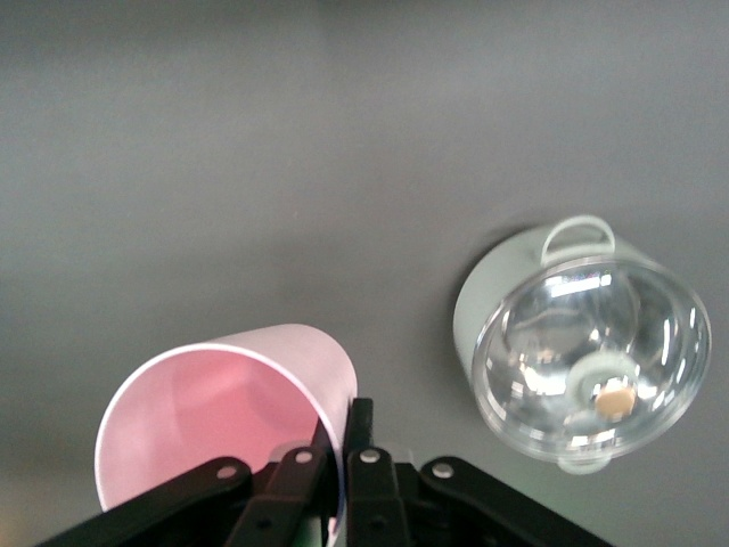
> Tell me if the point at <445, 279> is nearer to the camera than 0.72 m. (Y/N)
Y
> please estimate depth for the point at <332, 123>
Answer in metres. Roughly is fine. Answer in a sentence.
The point at <332, 123> sits about 0.50 m away.
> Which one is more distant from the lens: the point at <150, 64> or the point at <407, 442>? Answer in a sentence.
The point at <407, 442> is the more distant one.
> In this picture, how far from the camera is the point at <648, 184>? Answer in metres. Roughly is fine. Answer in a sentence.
I'd say 0.52 m.
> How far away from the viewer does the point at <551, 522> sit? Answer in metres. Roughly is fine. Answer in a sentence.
It's about 0.09 m away.
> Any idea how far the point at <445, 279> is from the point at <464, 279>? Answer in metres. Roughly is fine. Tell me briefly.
Close to 0.02 m.
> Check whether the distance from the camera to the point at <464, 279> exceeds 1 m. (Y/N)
N
